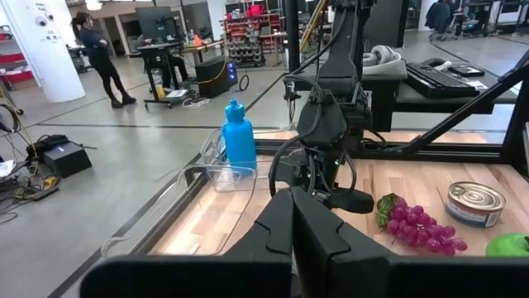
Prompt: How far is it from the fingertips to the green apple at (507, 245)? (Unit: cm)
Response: 41.7 centimeters

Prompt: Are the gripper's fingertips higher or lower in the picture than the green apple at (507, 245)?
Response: higher

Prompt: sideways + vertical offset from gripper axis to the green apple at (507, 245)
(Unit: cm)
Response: right by 31.6 centimeters / down by 18.7 centimeters

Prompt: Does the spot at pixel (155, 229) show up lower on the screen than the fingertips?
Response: yes

